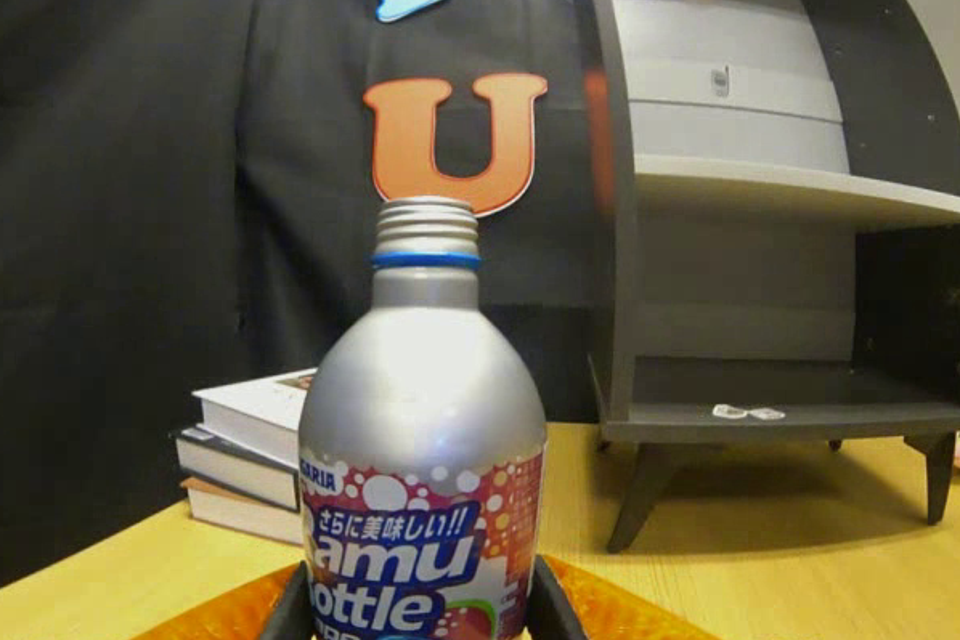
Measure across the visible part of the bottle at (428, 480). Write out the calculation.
Real size ≈ 4.9 cm
Edges: (302, 480), (540, 480)
Size in the image = 540 - 302 = 238 px
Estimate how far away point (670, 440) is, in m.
0.319
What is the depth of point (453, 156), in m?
0.756
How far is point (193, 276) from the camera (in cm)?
77.4
